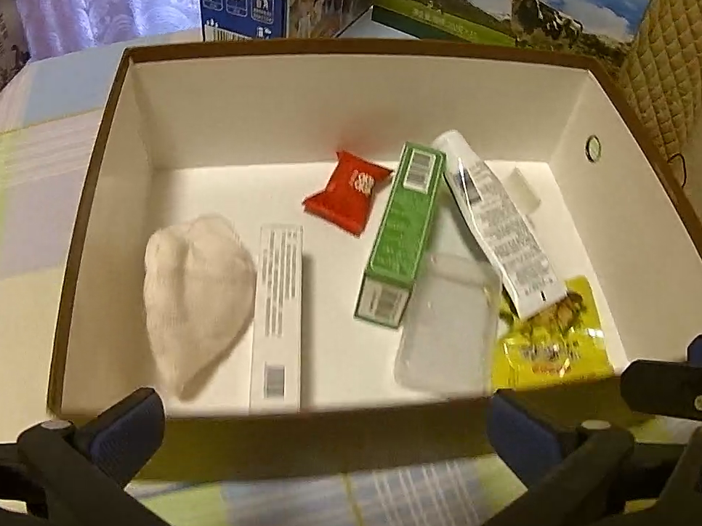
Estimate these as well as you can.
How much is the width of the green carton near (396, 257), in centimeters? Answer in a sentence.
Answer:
In reality, the green carton near (396, 257) is 3.0cm wide.
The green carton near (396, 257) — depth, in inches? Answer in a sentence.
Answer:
The green carton near (396, 257) is at a depth of 12.3in.
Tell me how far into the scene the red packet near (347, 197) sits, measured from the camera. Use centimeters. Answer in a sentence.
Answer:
Looking through the camera, the red packet near (347, 197) is about 38.8cm away.
